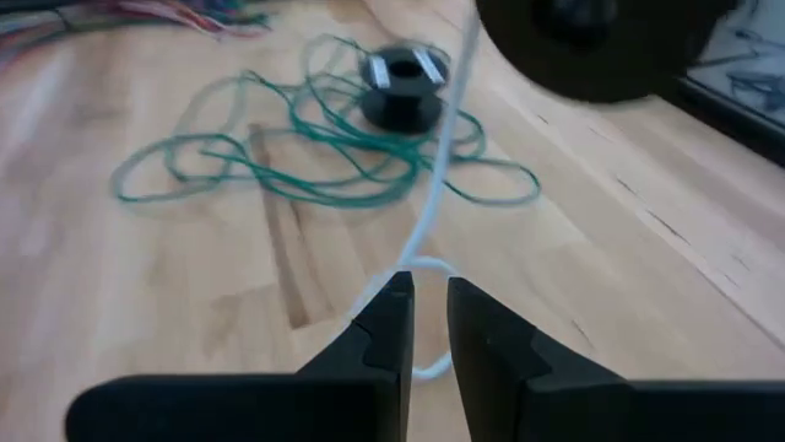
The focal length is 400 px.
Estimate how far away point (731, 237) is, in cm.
23.7
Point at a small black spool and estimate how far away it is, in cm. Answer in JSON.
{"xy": [401, 71], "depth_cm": 31.0}
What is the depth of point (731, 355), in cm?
18.3
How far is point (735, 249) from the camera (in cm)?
23.0
